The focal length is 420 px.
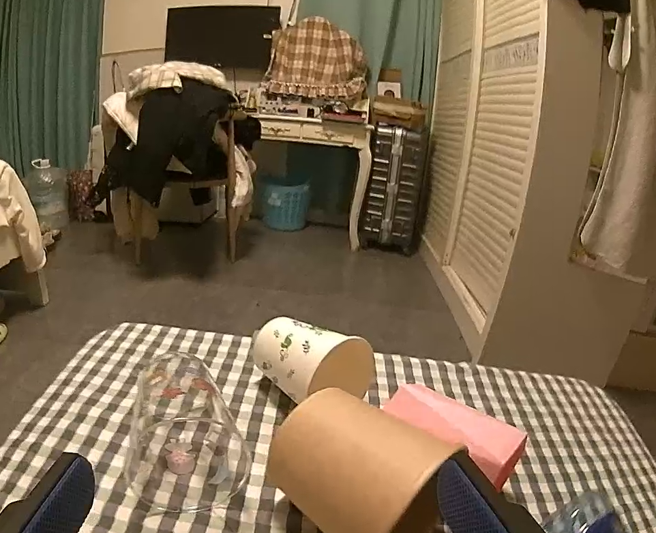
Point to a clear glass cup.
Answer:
[185,441]

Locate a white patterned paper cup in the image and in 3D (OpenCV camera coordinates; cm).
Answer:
[311, 357], at (-1.1, 6.4, 29.1)

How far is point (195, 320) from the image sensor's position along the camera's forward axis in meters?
1.463

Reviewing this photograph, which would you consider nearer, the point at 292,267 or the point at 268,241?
the point at 292,267

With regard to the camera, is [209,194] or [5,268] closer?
[5,268]

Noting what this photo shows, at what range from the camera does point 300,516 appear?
22.6cm

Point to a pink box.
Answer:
[458,435]

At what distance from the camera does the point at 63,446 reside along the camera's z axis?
0.233m

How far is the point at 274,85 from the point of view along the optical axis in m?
2.331

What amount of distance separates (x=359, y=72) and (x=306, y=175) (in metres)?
0.752

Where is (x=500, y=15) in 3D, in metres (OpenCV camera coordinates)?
(0.766, -1.093, 1.456)

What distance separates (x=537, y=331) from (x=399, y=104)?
1.525 meters

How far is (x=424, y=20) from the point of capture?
91.00 inches

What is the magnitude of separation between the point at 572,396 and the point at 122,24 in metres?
3.218

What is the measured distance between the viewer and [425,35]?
234.8 cm

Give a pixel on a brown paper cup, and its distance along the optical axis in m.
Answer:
(359,479), 0.180 m

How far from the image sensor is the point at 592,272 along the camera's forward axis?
4.002ft

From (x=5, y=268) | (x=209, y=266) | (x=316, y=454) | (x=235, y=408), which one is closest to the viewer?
(x=316, y=454)

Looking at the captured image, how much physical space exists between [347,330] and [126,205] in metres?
1.199

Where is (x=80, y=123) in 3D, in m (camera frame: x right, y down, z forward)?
(-1.793, -1.166, 2.663)

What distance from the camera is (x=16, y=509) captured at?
0.059 meters
